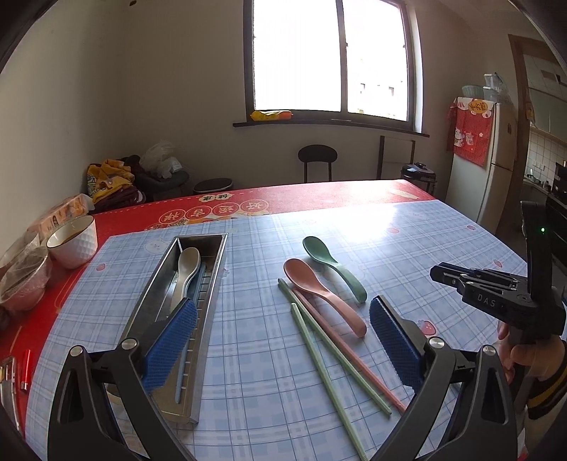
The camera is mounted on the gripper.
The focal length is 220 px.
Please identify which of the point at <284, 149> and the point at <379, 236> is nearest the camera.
the point at <379, 236>
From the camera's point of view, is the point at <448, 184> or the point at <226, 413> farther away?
the point at <448, 184>
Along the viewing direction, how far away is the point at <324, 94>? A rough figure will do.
about 1298mm
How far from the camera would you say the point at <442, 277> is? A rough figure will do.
about 195mm
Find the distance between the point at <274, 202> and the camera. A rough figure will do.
about 567mm
